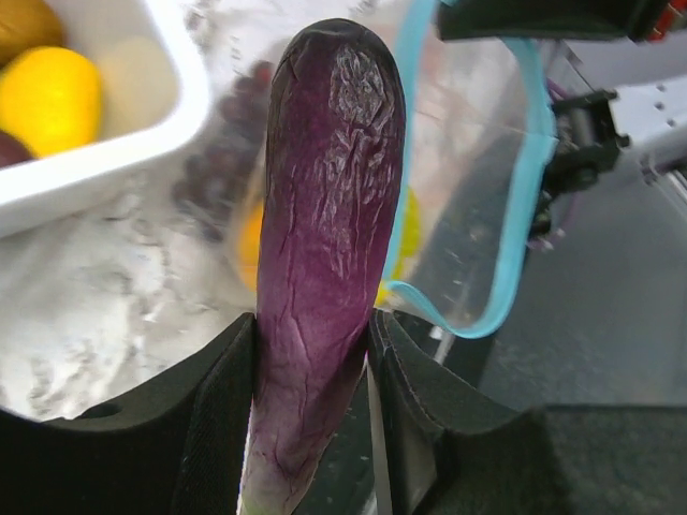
**If I'm looking through this camera, how far away is pixel (646, 29)?**
~19.5 cm.

**What's the distance to pixel (83, 196) from the camera position?**
~29.6 cm.

**Range to pixel (660, 190)?**
~77.9 cm.

**Can you tell if pixel (48, 378) is closer to the camera than pixel (503, 354)? Return a boolean.**
True

**Estimate the real-world distance between pixel (646, 29) and pixel (83, 196).**
~31.6 cm.

**Distance of pixel (167, 119) from the lens?**
~22.8 cm.

**Distance of pixel (243, 164) from the lens?**
~40.3 cm.

